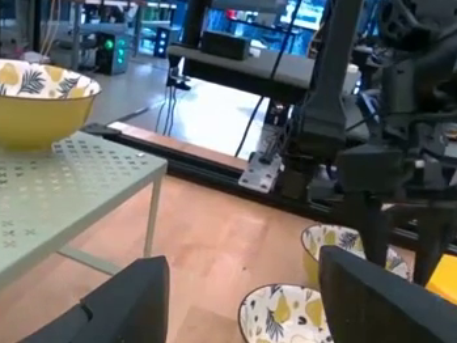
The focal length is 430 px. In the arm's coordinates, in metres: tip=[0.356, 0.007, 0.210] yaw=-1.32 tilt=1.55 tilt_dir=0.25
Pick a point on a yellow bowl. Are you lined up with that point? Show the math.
Yellow bowl: at (321, 234)
Where the gripper would land if lowered straight down: below the image
Error right in the image ≈ 0.168 m
Error up in the image ≈ 0.357 m
Image right, in the arm's axes = (cos(yaw), sin(yaw)) = (cos(-1.32), sin(-1.32)) = (0.248, -0.969)
Image up, in the arm's axes = (-sin(yaw), cos(yaw)) = (0.969, 0.248)
Move = error right * image right + error up * image up = 0.168 * (0.248, -0.969) + 0.357 * (0.969, 0.248) = (0.388, -0.074) m
New position = tip + move = (0.356, 0.007) + (0.388, -0.074) = (0.744, -0.067) m
Length of the move = sqrt(0.388^2 + (-0.074)^2) = 0.395 m
Lined up (within 0.02 m)? 0.395 >= 0.02, so no
